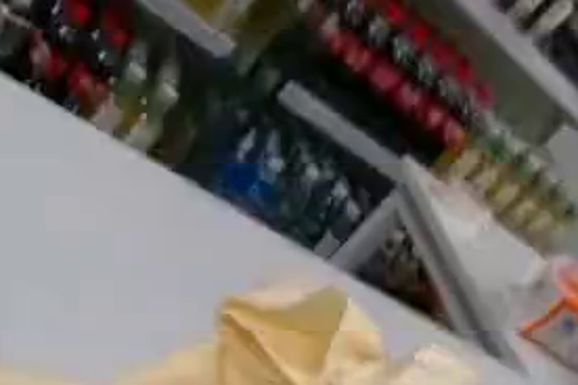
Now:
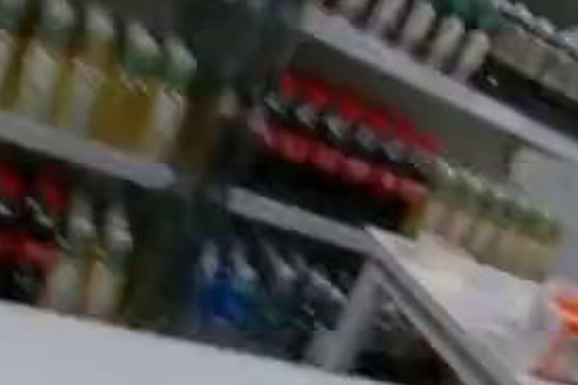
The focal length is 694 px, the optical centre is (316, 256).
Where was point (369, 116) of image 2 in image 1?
[435, 48]
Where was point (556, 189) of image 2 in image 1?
out of view
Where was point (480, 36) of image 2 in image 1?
[565, 2]
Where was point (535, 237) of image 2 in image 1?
[551, 211]
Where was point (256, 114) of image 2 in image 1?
[331, 13]
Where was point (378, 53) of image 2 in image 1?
out of view
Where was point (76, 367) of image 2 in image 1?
[145, 198]
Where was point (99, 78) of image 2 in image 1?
out of view
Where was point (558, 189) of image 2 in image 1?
out of view
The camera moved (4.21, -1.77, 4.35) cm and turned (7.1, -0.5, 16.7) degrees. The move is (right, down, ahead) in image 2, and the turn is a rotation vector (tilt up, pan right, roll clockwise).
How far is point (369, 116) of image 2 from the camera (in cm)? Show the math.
In image 1: (435, 48)
Lens distortion: small
Without the rotation = (435, 48) rotated by (-7.1, 0.5, -16.7) degrees = (387, 112)
Parallax in x = 387 − 369 = 18 px
Pixels from centre = 387 − 316 = 71 px
Depth = (focal length × move right − pixels from centre × move ahead) / parallax = (694 × 4.21 − 71 × 4.35) / 18 = (2921.74 − 308.85) / 18 = 2612.89 / 18 = 145.2 cm
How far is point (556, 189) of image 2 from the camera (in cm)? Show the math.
In image 1: out of view, so can't triangulate
Estimated depth ≈ 180.5 cm
